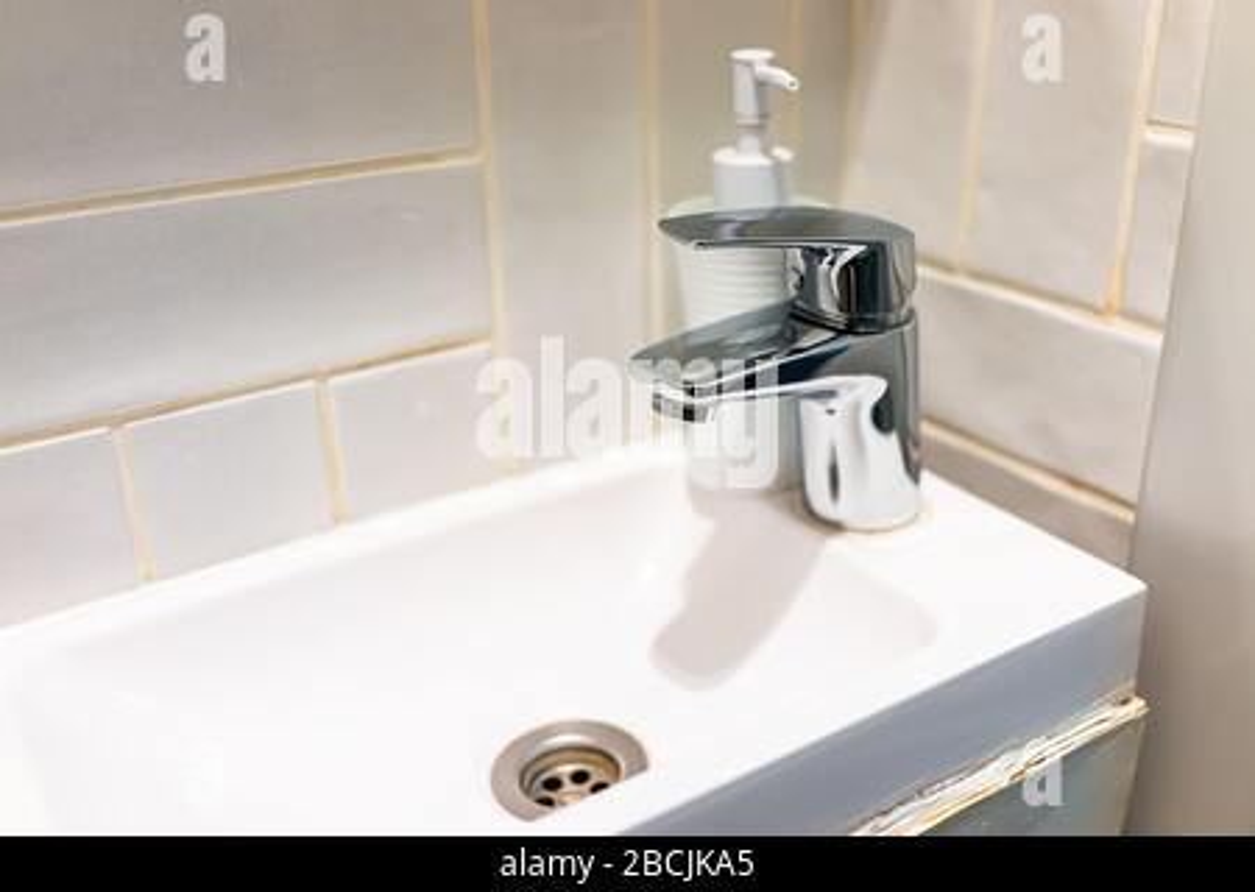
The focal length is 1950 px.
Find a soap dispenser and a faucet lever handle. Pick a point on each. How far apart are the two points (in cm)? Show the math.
Soap dispenser: at (734, 193), depth ≈ 81.9 cm
Faucet lever handle: at (821, 260), depth ≈ 76.8 cm
Offset across the image ≈ 4.5 cm
Depth offset = 81.9 − 76.8 = 5.1 cm
Total distance = √(offset across the image² + depth offset²) = √(4.5² + 5.1²) = 6.8 cm
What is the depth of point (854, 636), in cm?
81.7
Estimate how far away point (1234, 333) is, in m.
0.768
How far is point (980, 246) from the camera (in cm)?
85.7
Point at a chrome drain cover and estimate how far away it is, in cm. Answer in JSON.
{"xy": [564, 765], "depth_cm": 80.7}
